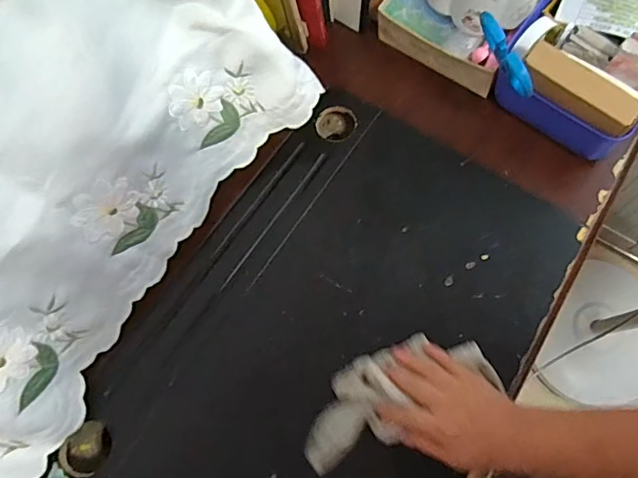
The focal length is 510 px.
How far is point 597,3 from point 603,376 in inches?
37.02

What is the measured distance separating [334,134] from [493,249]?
11.06 inches

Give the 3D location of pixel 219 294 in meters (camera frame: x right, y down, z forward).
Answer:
(-0.109, 0.063, 0.638)

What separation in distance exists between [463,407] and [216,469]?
0.280 metres

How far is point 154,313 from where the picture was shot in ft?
2.047

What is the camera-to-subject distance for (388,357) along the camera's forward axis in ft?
1.845

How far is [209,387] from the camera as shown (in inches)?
24.49

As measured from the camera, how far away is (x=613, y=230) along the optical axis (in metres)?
1.215

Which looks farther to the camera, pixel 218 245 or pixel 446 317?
pixel 218 245

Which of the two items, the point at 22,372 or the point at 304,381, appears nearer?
the point at 22,372

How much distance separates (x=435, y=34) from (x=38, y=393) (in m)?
0.584

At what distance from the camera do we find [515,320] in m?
0.567

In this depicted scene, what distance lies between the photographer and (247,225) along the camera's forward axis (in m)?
0.647

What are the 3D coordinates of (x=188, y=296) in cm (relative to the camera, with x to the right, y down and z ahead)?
(-14.2, 6.4, 63.2)

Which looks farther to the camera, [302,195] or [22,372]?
[302,195]

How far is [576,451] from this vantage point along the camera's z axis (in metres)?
0.422

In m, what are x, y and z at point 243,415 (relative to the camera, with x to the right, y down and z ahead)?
(-0.078, 0.199, 0.622)

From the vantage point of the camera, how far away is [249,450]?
61.5 cm

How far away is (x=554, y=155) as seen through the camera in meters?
0.640

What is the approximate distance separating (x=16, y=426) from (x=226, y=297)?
217 mm

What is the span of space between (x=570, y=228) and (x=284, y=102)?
375 millimetres
